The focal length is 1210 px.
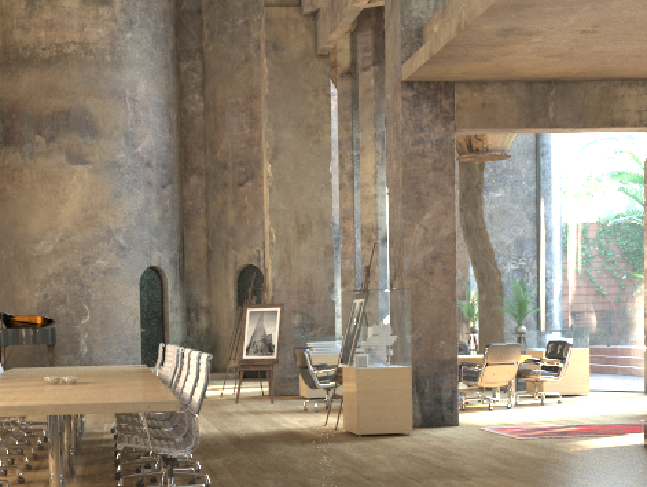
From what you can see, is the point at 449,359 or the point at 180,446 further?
the point at 449,359

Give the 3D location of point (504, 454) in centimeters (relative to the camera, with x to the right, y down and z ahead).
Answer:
(160, 187, 1066)

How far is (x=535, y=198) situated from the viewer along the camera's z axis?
2080 centimetres

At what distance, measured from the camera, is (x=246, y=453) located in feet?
36.7

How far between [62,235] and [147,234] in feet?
6.40

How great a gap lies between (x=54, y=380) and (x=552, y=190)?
25064 mm

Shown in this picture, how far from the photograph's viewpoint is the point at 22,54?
26.6 m

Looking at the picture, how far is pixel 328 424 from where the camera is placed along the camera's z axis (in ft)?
47.0

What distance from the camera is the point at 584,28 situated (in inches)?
460

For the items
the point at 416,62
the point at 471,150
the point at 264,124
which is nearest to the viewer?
the point at 416,62

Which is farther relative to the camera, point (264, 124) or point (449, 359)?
point (264, 124)

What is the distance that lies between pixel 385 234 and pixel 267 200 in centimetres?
215

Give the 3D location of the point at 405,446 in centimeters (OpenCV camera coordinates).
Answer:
(80, 195, 1155)

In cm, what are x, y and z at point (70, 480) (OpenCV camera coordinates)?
(-200, 187, 933)

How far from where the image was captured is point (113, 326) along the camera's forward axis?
26394 mm

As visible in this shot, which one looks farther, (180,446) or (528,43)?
(528,43)

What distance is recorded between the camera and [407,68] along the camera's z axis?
13577mm

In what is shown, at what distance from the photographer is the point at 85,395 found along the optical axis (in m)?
7.80

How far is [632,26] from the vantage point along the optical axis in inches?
462

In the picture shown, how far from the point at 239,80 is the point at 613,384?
1314cm

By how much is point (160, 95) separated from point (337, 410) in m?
13.1

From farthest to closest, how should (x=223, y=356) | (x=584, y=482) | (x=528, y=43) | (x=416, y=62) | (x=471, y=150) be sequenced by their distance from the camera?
(x=223, y=356)
(x=471, y=150)
(x=416, y=62)
(x=528, y=43)
(x=584, y=482)

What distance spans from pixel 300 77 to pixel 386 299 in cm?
3369
